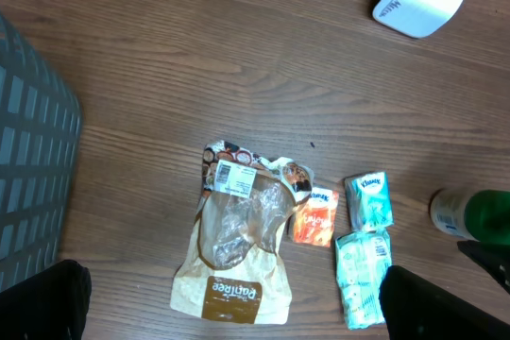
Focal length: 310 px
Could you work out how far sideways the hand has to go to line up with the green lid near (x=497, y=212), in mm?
Looks like 304 millimetres to the right.
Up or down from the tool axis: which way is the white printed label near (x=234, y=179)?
The gripper should go down.
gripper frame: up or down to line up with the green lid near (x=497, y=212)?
You'd move down.
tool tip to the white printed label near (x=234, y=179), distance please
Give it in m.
Distance is 0.282 metres.
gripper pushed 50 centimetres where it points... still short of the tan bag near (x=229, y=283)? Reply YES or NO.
NO
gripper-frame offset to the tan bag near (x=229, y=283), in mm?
Move 3 millimetres to the left, 217 millimetres down and 205 millimetres forward.
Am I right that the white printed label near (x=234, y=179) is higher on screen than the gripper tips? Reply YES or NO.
YES.
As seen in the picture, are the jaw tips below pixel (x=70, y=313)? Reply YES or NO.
NO.
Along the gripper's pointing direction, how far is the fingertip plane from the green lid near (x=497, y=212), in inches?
Roughly 8.7 inches ahead of the tips.
